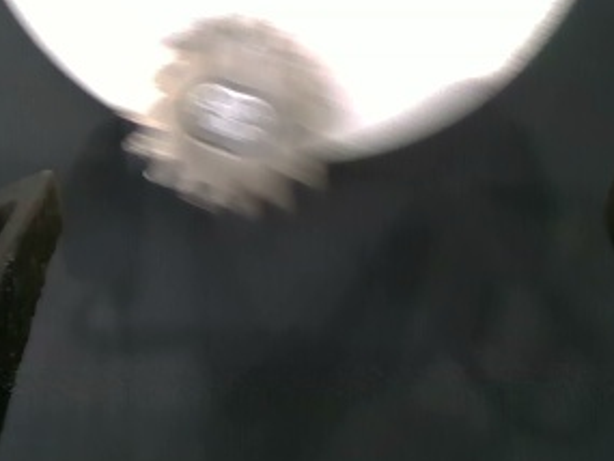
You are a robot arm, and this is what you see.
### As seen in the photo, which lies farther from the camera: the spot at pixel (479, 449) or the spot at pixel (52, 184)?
The spot at pixel (479, 449), it's more distant.

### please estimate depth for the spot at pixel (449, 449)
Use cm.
About 21.2cm.

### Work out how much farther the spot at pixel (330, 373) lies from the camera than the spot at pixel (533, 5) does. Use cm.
The gap is 4.0cm.

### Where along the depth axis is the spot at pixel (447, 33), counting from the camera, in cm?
Its depth is about 16.5cm.

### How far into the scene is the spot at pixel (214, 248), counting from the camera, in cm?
About 18.9cm.

